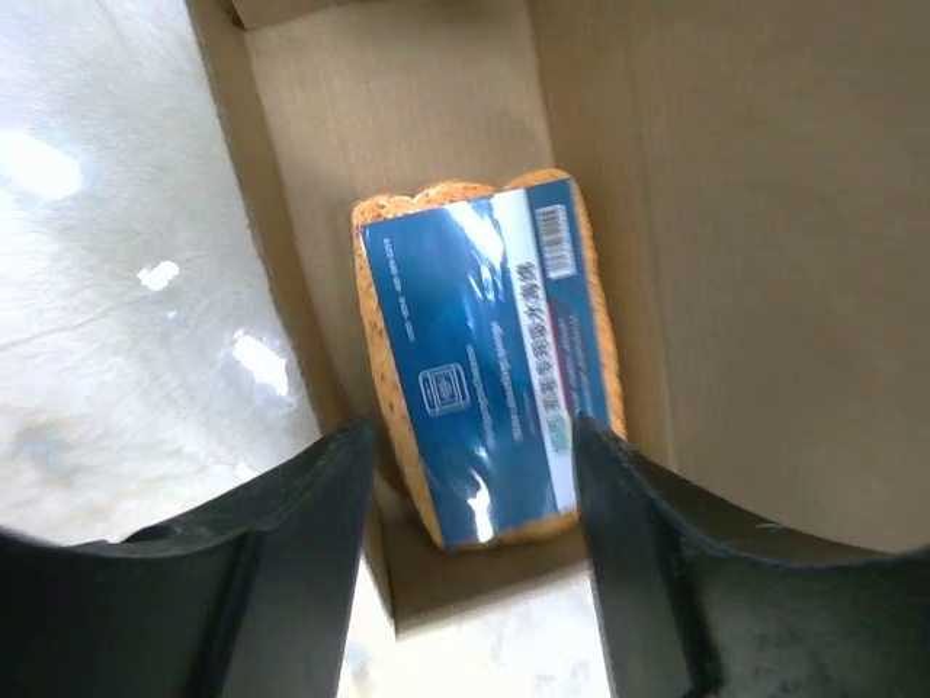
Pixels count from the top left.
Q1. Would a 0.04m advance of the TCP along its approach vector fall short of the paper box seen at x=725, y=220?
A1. no

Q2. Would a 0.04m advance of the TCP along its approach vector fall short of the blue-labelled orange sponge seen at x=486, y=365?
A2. no

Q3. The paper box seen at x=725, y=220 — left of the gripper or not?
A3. no

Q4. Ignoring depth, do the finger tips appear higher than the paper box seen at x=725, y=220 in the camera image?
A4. no

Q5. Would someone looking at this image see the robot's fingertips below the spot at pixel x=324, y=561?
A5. no

